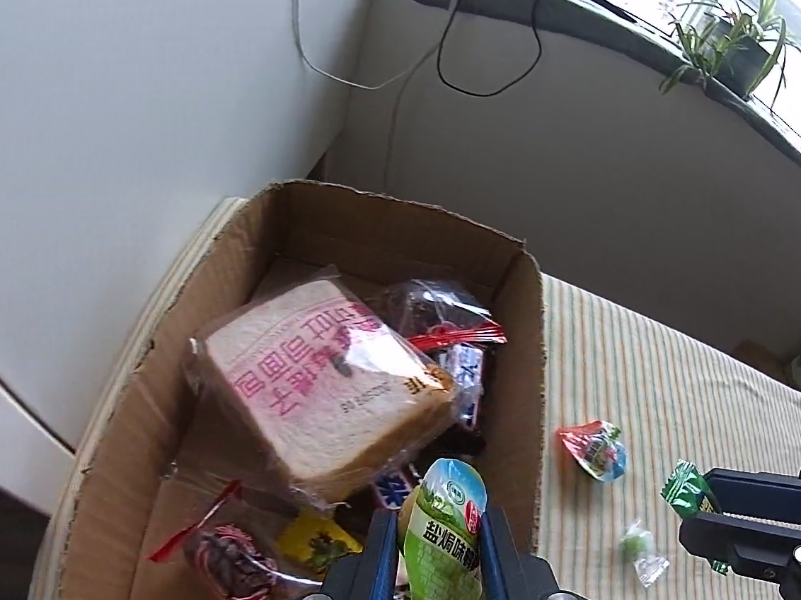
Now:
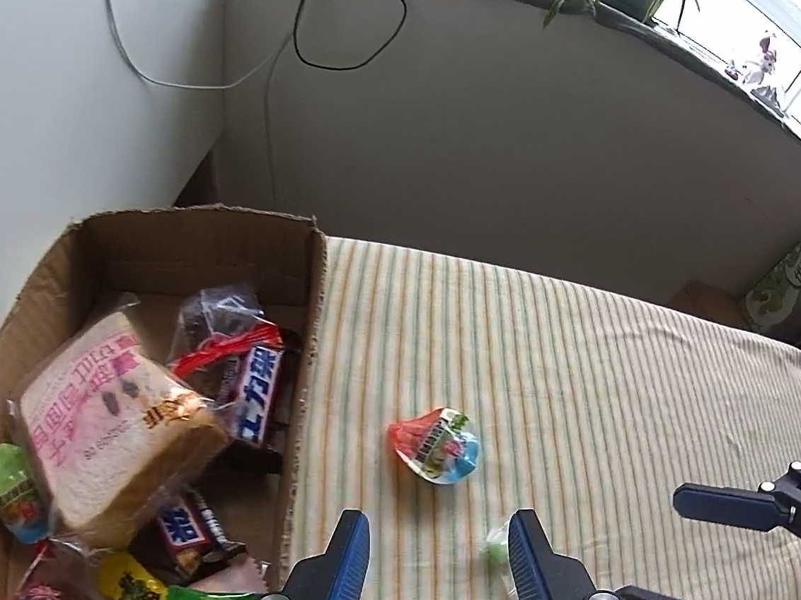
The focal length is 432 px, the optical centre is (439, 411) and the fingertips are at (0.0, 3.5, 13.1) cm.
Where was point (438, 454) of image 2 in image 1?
[601, 457]
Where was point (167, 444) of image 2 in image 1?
[419, 412]
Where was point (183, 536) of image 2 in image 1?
[398, 501]
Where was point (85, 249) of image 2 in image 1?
[278, 211]
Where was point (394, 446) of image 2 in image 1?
[565, 447]
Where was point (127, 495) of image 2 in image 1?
[371, 454]
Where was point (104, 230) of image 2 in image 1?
[304, 198]
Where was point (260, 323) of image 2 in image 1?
[487, 322]
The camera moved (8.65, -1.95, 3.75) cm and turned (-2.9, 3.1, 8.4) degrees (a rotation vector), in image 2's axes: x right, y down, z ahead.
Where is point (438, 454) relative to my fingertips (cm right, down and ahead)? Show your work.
In image 1: (601, 457)
Lens distortion: too large to triangulate
Depth by eye ~ 21.2 cm
Right of the camera = (x - centre x) * depth / focal length = (438 - 439) * 21.2 / 432 = 0.0 cm
Down from the camera = (y - centre y) * depth / focal length = (454 - 411) * 21.2 / 432 = 2.1 cm
Offset = (right, down, depth) - fingertips = (0.0, 2.1, 21.2) - (0.0, 3.5, 13.1) = (0.0, -1.4, 8.1) cm
Between the fingers? no
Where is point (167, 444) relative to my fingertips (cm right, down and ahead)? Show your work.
In image 1: (419, 412)
Lens distortion: too large to triangulate
Depth by eye ~ 14.3 cm
Right of the camera ~ -10.5 cm
Down from the camera ~ 1.3 cm
Offset = (right, down, depth) - fingertips = (-10.5, 1.3, 14.3) - (0.0, 3.5, 13.1) = (-10.5, -2.2, 1.2) cm
Between the fingers? no
